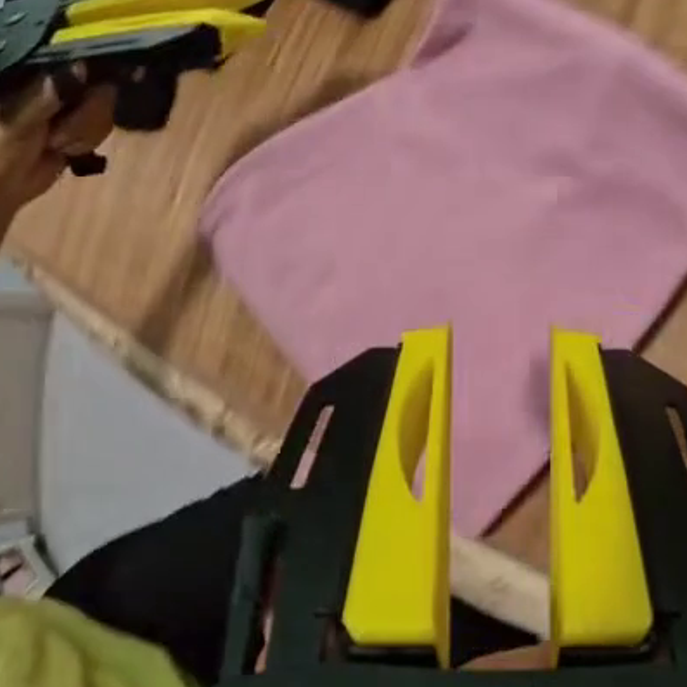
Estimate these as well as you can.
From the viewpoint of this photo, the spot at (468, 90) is 0.40 m away.
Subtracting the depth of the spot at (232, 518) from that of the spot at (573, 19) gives -0.25 m.
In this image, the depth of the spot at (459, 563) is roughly 0.41 m.
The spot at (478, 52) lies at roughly 0.40 m from the camera.
